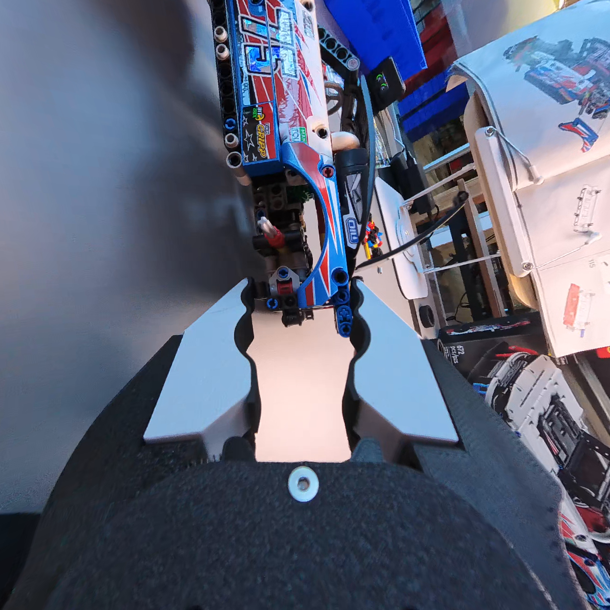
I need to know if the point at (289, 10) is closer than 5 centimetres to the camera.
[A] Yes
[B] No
[B] No
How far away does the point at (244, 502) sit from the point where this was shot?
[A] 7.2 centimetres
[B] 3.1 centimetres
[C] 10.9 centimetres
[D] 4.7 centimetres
[D] 4.7 centimetres
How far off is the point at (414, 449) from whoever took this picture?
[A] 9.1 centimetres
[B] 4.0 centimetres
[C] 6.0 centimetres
[C] 6.0 centimetres
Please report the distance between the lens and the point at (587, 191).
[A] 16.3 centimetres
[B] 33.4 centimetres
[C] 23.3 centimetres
[B] 33.4 centimetres
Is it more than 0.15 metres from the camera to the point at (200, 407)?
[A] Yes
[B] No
[B] No
